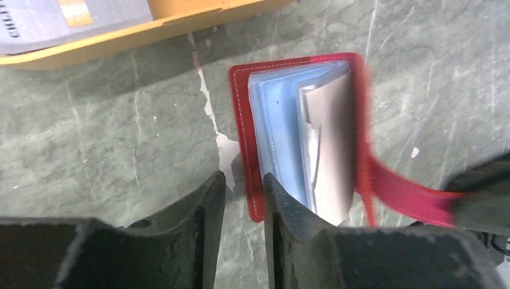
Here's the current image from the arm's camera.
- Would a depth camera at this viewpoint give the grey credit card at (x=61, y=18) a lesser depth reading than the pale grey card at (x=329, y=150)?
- Yes.
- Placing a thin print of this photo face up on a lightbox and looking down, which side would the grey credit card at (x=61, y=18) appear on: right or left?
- Left.
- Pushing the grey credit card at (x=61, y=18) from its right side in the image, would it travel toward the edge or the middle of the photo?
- The edge.
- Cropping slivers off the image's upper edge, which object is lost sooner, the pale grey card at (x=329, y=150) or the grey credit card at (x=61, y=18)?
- The grey credit card.
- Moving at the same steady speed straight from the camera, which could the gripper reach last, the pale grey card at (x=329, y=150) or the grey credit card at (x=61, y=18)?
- The pale grey card.
